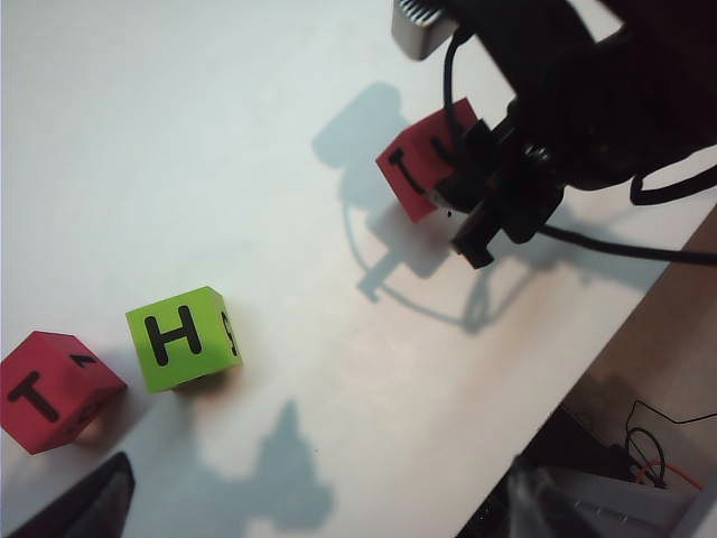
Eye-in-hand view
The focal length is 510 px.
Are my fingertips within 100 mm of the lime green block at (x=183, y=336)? No
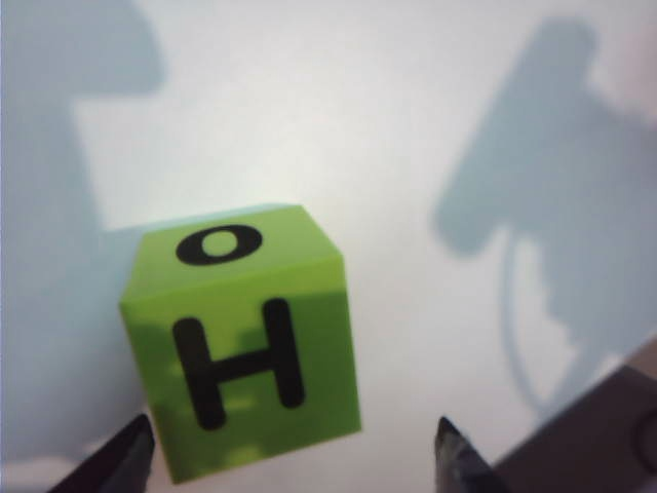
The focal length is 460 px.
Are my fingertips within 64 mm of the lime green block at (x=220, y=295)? Yes
